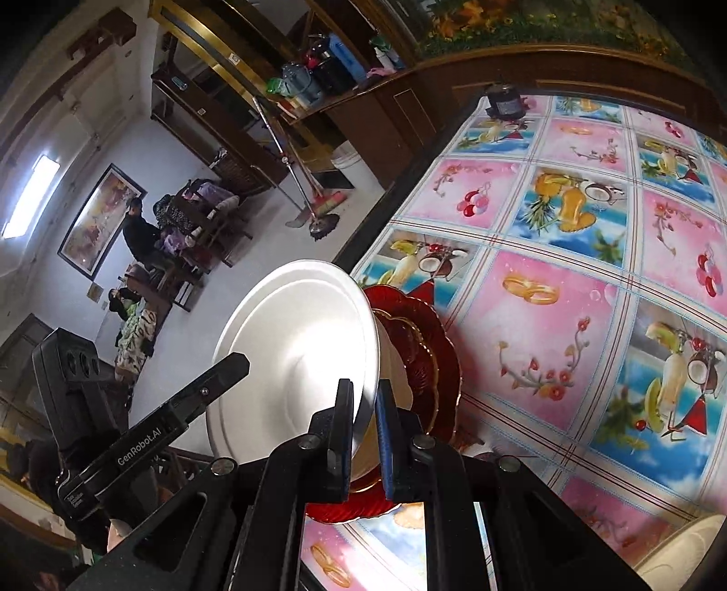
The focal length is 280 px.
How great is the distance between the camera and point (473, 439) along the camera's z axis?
0.18 m

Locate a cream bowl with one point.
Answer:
[397, 382]

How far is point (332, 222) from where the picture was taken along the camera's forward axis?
1.93 meters

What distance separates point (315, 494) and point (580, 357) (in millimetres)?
202

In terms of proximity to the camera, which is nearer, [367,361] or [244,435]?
[367,361]

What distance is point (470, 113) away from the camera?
39.8 centimetres

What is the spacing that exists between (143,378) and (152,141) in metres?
3.81

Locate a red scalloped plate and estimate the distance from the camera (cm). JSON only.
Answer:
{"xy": [435, 336], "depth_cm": 19.8}

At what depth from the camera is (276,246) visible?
7.669 ft

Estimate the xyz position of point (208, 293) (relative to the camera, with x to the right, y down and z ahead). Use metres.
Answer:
(-1.703, -0.227, 2.827)

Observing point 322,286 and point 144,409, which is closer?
point 322,286

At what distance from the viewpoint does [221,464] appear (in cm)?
6.3

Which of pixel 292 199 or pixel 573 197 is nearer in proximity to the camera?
pixel 573 197

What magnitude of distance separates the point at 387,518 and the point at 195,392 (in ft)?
0.56

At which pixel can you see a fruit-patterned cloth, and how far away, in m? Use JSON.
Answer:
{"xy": [545, 296], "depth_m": 0.197}

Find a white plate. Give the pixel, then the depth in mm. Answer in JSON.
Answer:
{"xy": [296, 328], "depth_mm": 197}

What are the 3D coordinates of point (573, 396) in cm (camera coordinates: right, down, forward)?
(15.4, 5.9, 15.0)

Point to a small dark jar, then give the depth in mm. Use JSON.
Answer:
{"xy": [502, 102], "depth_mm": 306}

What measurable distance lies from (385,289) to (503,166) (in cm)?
24.3

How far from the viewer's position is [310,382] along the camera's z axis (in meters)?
0.19

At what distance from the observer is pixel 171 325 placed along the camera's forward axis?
3.26 meters

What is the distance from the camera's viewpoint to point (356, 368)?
163 millimetres
